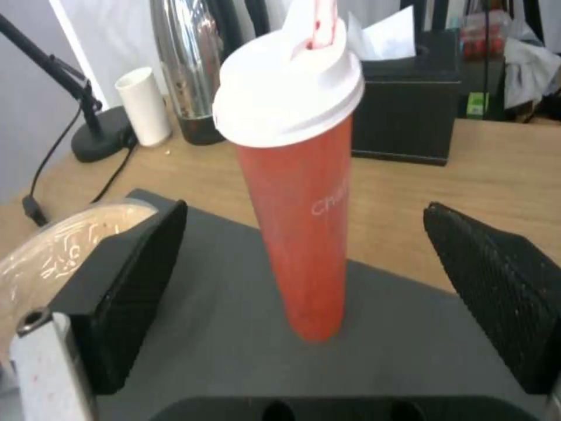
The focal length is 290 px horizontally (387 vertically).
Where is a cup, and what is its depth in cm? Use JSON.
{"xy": [137, 86], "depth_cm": 50.6}
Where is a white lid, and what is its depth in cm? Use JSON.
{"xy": [281, 95], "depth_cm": 13.8}
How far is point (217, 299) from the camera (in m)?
0.309
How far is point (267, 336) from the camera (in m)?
0.270
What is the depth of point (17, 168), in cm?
86.4
